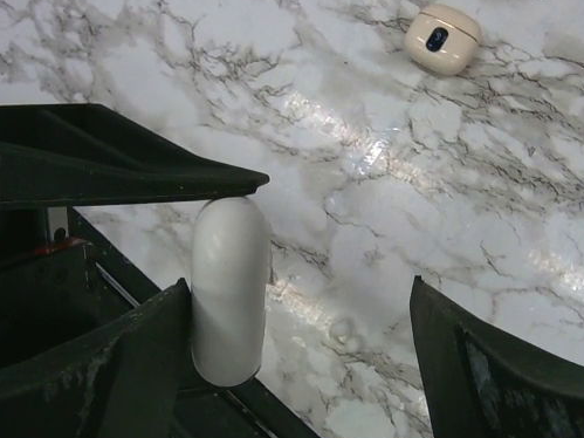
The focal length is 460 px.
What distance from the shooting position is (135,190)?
13.8 cm

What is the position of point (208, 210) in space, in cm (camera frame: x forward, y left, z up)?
(14.8, 2.6, 0.3)

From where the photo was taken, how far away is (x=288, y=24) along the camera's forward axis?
407mm

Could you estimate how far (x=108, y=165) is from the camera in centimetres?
13.8

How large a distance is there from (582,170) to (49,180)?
333mm

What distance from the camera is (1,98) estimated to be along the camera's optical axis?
0.51 metres

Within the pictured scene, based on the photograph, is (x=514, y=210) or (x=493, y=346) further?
(x=514, y=210)

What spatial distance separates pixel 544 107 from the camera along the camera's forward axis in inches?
12.97

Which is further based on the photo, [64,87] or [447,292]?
[64,87]

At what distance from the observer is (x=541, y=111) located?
1.083 feet

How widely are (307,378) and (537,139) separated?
0.26 metres

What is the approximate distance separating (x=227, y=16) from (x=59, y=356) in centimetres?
39.8

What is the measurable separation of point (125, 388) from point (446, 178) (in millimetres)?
300

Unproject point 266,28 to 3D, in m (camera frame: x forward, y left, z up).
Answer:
(0.413, 0.022, 0.168)

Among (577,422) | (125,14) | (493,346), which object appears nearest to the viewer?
(577,422)

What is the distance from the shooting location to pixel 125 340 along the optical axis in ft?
0.33

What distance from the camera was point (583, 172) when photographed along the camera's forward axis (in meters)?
0.32

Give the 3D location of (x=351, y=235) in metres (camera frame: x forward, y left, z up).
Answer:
(0.369, -0.048, -0.014)

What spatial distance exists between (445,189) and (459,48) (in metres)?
0.10

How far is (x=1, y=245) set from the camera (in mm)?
176

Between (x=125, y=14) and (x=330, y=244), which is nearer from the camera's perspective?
(x=330, y=244)

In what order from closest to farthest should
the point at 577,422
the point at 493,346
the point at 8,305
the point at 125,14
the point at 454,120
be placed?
the point at 577,422
the point at 493,346
the point at 8,305
the point at 454,120
the point at 125,14

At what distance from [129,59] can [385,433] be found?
41.3cm
